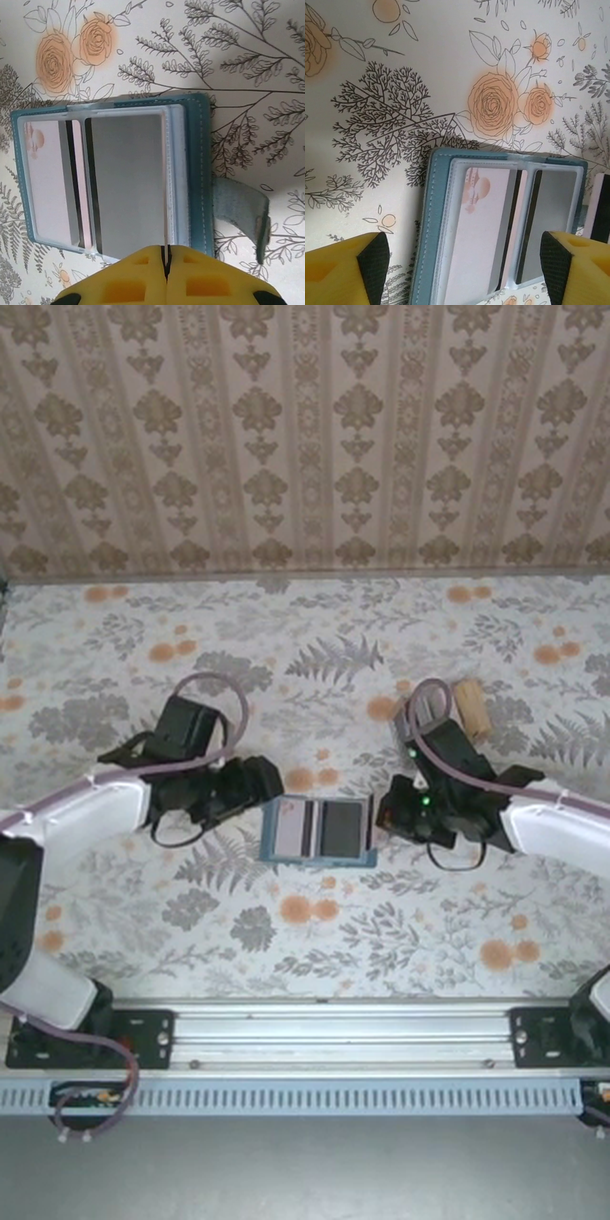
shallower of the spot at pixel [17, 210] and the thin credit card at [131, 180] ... the thin credit card at [131, 180]
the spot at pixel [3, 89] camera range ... 9.1in
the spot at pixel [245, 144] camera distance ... 4.9in
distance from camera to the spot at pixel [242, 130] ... 4.9in
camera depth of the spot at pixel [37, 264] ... 9.8in
